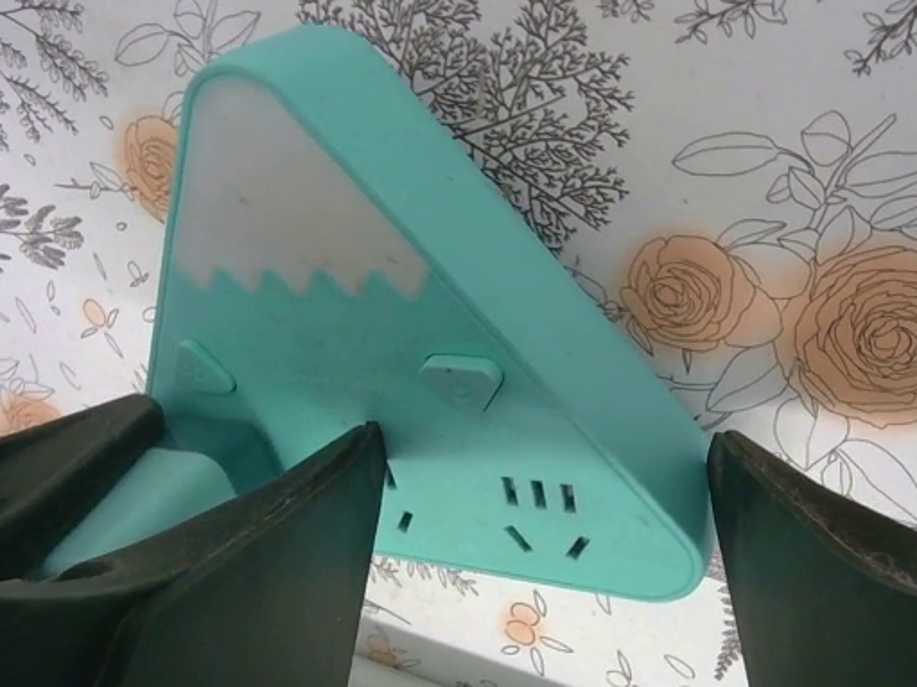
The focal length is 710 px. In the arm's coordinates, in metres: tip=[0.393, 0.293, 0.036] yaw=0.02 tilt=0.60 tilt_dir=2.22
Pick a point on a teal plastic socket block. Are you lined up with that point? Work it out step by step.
Teal plastic socket block: pixel (356, 278)
Where the gripper would land, going straight down: (548, 442)
Error right in the picture ≈ -0.027 m
Error up in the picture ≈ 0.039 m
Picture right, in the arm's axes = (cos(yaw), sin(yaw)) = (cos(0.02), sin(0.02)) = (1.000, 0.020)
Picture up, in the arm's axes = (-sin(yaw), cos(yaw)) = (-0.020, 1.000)
Move = error right × picture right + error up × picture up = -0.027 × (1.000, 0.020) + 0.039 × (-0.020, 1.000) = (-0.028, 0.038) m
Goal = tip + move = (0.393, 0.293) + (-0.028, 0.038) = (0.365, 0.331) m
Length of the move = √((-0.028)² + 0.038²) = 0.047 m
Lined up (within 0.02 m)? 0.047 ≥ 0.02, so no
